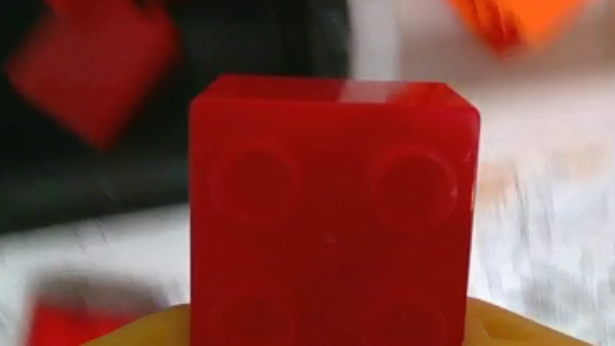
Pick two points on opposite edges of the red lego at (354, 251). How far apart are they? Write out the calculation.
Actual size ~ 2.8 cm
Edge pixels: (192, 245), (466, 256)
Size in pixels = sqrt((466 - 192)**2 + (256 - 245)**2) = 274 px
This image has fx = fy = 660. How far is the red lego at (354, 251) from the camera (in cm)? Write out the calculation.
Distance = focal length * actual size / size in pixels = 660 * 2.8 / 274 = 6.7 cm
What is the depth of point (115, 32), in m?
0.194
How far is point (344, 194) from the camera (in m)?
0.066
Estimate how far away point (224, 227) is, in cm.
6.7
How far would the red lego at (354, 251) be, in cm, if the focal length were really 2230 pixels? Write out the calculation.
Distance = focal length * actual size / size in pixels = 2230 * 2.8 / 274 = 22.8 cm
